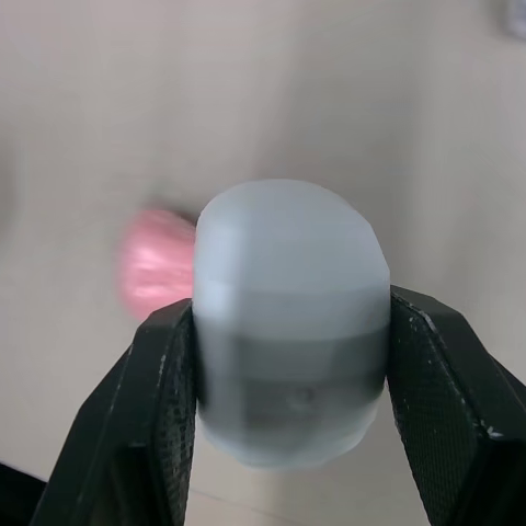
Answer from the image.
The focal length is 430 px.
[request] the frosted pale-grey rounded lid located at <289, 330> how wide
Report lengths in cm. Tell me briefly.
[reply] Around 3.8cm, I'd say.
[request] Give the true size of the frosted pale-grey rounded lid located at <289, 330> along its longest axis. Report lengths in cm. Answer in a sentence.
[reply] It comes to about 5.9cm.
